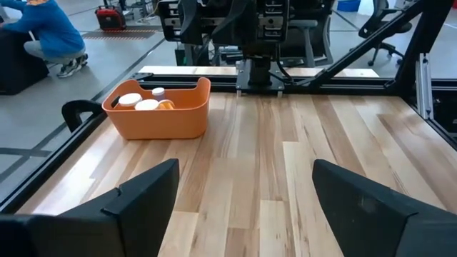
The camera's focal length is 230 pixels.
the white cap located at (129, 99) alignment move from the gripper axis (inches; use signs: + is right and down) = [-9, 2]
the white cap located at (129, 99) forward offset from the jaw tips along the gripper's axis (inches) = 14
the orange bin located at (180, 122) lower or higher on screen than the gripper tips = higher
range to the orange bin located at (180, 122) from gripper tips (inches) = 13
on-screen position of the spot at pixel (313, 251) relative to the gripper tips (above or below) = below
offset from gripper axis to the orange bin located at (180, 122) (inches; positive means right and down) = [-4, 3]
